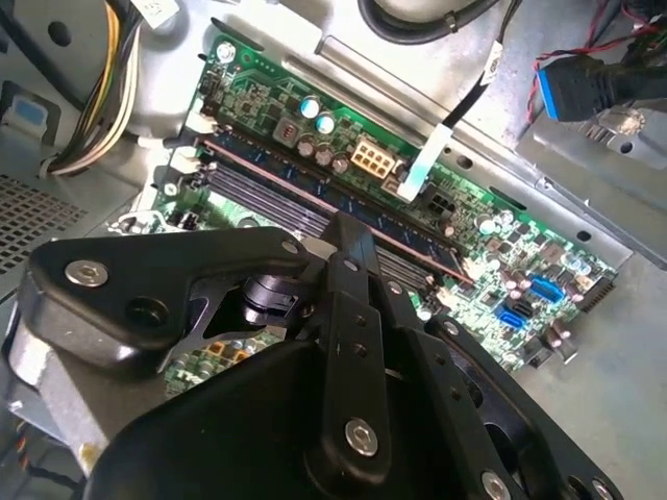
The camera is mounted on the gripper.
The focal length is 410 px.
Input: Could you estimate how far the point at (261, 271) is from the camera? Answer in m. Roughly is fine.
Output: 0.10 metres
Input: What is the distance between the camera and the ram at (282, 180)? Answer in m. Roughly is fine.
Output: 0.18 metres
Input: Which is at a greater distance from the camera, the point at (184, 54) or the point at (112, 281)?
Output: the point at (184, 54)
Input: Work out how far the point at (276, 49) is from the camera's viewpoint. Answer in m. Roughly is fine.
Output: 0.19 metres
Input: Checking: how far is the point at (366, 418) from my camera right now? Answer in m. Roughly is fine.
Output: 0.07 metres
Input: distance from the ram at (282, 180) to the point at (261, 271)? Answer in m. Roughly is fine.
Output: 0.08 metres
